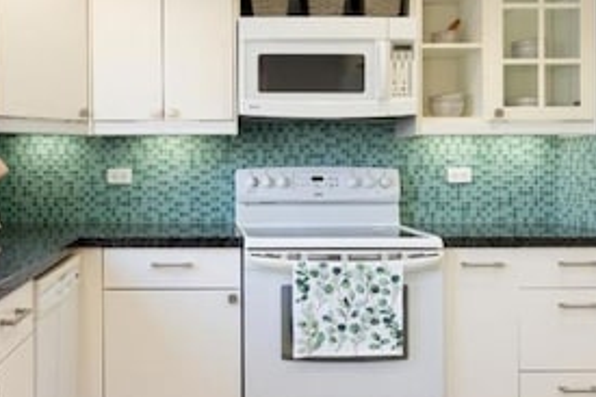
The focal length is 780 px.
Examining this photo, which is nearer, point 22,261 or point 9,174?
point 22,261

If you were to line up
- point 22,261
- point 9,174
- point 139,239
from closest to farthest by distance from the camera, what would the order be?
point 22,261 < point 139,239 < point 9,174

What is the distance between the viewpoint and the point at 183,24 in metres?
3.23

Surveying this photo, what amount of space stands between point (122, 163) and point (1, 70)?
0.80 meters

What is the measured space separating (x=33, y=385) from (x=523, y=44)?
250 centimetres

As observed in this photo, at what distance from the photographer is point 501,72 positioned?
11.5 ft

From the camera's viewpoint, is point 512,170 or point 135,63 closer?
point 135,63

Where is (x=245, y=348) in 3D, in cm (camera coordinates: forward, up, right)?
(292, -56, -20)

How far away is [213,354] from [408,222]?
1.21m

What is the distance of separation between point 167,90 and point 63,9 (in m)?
0.53

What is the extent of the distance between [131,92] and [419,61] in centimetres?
118

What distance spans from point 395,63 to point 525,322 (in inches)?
44.5

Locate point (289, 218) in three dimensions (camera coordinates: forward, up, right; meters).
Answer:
(3.44, -0.09, -0.05)

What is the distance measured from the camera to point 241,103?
3210mm

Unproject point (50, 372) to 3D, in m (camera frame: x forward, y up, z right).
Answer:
(2.31, -0.53, -0.76)

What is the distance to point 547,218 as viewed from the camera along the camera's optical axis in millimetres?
3822

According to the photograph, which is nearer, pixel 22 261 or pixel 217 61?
pixel 22 261

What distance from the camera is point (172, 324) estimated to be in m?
2.91

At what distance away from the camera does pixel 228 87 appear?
3.25m

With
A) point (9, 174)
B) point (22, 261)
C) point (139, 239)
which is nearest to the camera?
point (22, 261)

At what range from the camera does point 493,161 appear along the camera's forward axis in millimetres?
3772

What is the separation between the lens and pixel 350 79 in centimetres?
328

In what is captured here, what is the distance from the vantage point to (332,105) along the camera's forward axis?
129 inches
